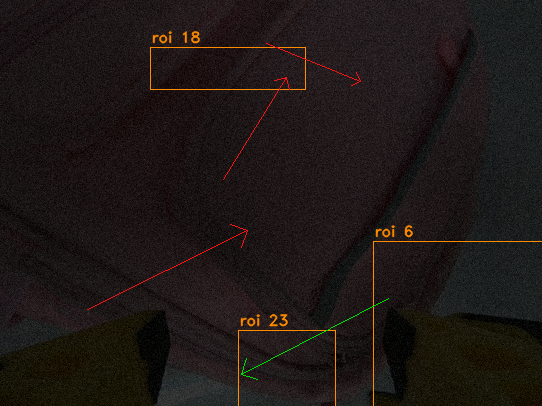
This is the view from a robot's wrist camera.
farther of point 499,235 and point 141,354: point 499,235
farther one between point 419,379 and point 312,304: point 312,304
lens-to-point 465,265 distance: 0.43 m
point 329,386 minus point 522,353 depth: 0.11 m
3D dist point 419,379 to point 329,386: 0.12 m
